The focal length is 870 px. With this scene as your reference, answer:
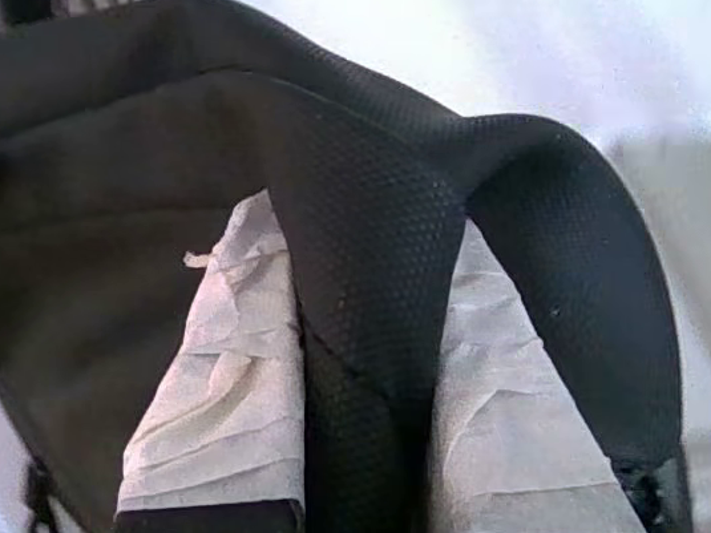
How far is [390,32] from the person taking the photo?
77.0cm

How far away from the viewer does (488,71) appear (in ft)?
2.391

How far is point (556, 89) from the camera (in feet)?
2.328

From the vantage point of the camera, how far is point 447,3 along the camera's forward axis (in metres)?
0.813

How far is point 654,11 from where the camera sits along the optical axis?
81.8cm

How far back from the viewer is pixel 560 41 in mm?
768

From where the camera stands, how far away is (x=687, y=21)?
0.803 m

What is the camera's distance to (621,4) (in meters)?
0.824
